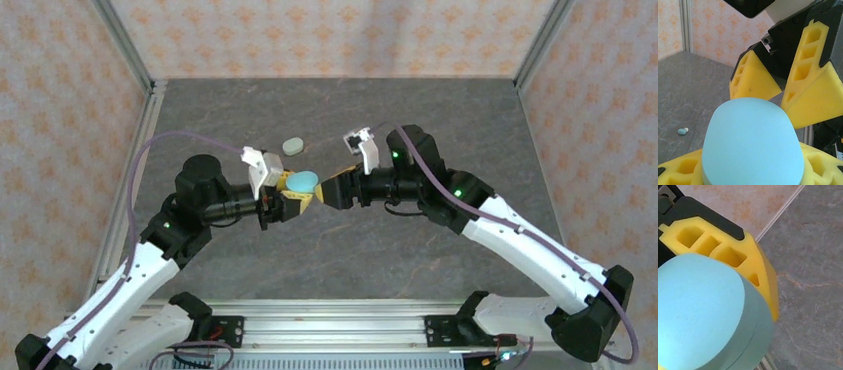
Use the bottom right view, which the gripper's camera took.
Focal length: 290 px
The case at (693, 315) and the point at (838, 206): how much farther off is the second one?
44.5 centimetres
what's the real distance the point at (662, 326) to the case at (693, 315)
1.3 centimetres
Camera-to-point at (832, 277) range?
47.8 centimetres
